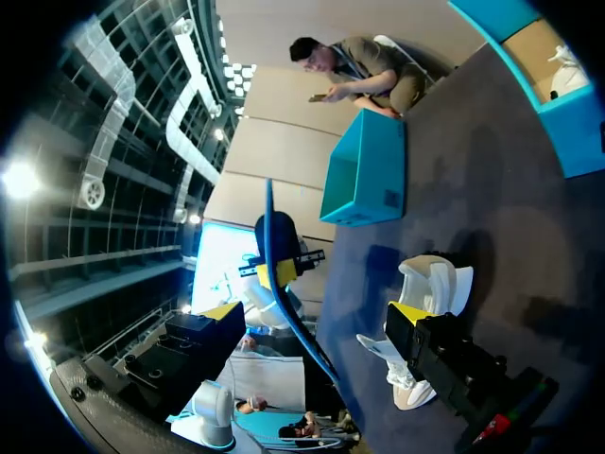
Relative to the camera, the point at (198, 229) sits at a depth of 574.4 centimeters.
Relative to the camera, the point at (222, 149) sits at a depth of 565.9 centimeters.
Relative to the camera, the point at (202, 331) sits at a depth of 6.5 centimeters.
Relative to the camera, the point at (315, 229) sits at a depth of 217.1 centimeters.
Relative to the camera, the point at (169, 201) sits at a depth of 475.9 centimeters.
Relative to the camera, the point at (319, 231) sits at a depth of 217.2 centimeters.
